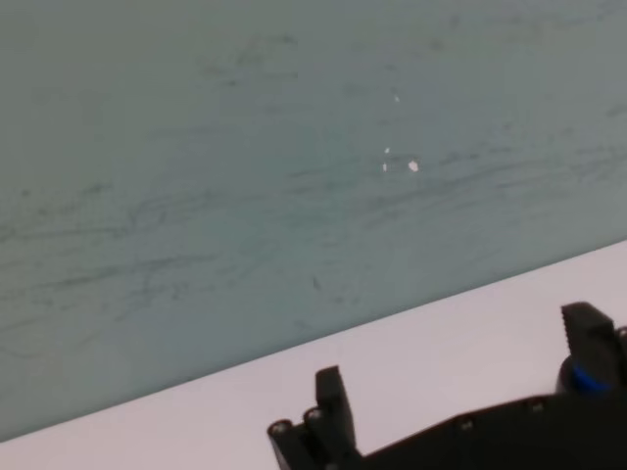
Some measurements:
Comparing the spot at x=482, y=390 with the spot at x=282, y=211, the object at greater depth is the spot at x=282, y=211.
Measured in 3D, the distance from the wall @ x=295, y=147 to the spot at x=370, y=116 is 0.069 m.
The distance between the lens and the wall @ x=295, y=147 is 0.465 m.
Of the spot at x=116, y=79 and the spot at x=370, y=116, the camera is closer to the spot at x=116, y=79.
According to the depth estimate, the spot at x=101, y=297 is 0.437 m from the camera.
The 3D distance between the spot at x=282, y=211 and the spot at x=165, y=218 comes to 0.091 m.
